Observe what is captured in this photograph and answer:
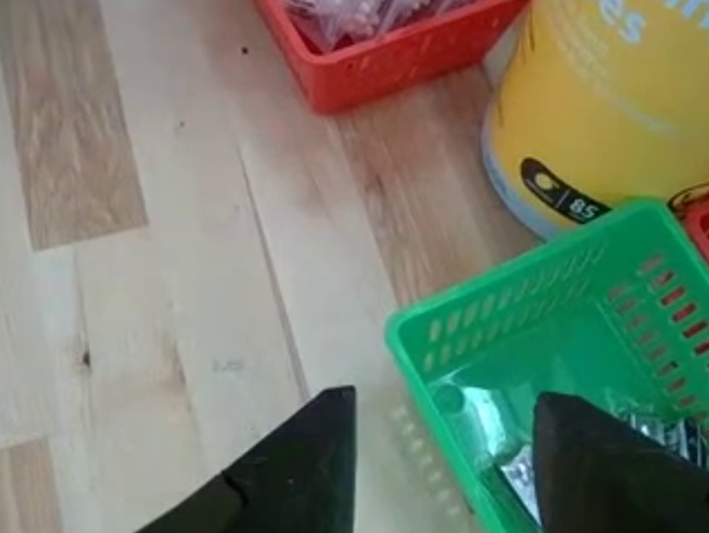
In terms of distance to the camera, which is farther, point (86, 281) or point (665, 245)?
point (86, 281)

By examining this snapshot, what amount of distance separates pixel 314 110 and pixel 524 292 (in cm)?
13.0

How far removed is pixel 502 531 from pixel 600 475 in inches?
5.57

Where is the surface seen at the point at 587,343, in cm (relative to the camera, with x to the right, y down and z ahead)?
(9.4, 3.1, 29.0)

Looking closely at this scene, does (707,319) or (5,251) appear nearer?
(707,319)

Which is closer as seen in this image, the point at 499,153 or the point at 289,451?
the point at 289,451

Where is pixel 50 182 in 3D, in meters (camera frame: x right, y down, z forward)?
(-0.125, -0.034, 0.303)

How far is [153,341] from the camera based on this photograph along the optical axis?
0.280 m

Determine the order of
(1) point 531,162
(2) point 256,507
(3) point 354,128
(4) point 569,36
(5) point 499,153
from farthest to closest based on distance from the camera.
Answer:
(3) point 354,128 > (5) point 499,153 > (1) point 531,162 > (4) point 569,36 > (2) point 256,507

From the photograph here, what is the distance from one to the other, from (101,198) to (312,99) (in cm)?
9.5

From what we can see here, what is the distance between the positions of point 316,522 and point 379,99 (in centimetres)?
27.5

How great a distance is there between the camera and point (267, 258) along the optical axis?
0.297 meters

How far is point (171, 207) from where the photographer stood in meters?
0.303

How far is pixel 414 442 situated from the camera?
273 mm

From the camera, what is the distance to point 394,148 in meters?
0.323

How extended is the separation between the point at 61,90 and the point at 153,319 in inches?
4.51

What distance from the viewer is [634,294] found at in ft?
0.910

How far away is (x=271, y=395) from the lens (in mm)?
276

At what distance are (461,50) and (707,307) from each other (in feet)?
0.482

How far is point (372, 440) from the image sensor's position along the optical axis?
0.891ft

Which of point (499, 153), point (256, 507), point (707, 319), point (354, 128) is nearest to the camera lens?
point (256, 507)

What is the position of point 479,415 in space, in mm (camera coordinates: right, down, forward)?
(48, 57, 275)

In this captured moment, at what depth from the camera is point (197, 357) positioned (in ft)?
0.916
